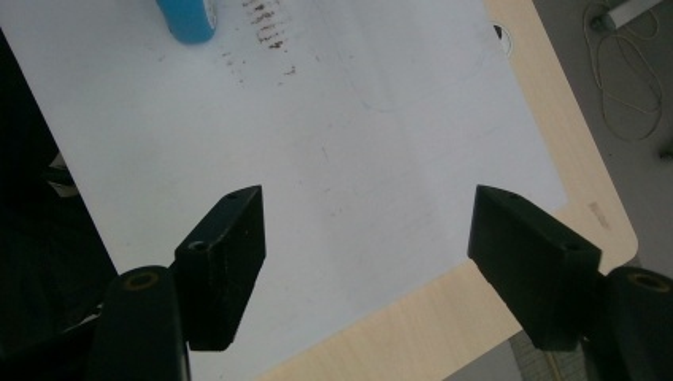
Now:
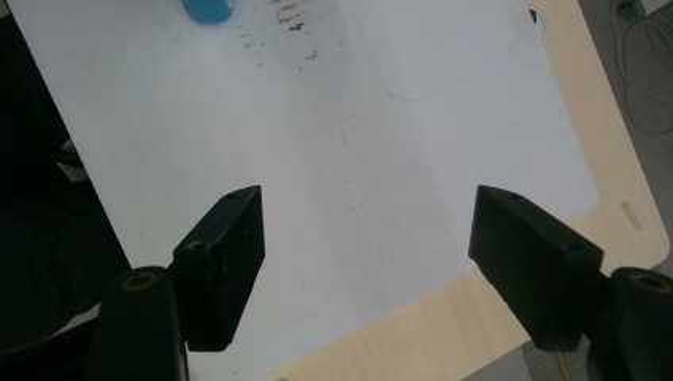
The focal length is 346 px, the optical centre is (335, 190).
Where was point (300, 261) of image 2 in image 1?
[284, 266]
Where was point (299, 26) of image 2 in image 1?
[278, 44]
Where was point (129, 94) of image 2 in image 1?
[117, 110]
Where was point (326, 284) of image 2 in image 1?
[309, 288]
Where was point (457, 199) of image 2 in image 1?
[433, 203]
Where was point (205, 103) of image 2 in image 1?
[190, 118]
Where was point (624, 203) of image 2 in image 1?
[593, 204]
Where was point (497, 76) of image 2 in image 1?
[466, 87]
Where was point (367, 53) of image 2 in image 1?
[343, 68]
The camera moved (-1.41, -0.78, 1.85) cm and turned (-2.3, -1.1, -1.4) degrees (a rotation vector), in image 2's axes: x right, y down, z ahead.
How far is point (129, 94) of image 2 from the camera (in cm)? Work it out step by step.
In image 1: (117, 110)
Lens distortion: small
Corrected for the turn = (117, 110) rotated by (2.3, 1.1, 1.4) degrees = (126, 91)
Shift in x = 126 − 129 = -3 px, too small to triangulate
Depth by eye ≈ 32.3 cm
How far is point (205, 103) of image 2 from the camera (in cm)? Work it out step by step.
In image 1: (190, 118)
Lens distortion: small
Corrected for the turn = (190, 118) rotated by (2.3, 1.1, 1.4) degrees = (198, 101)
Shift in x = 198 − 205 = -7 px, too small to triangulate
Depth by eye ≈ 33.5 cm
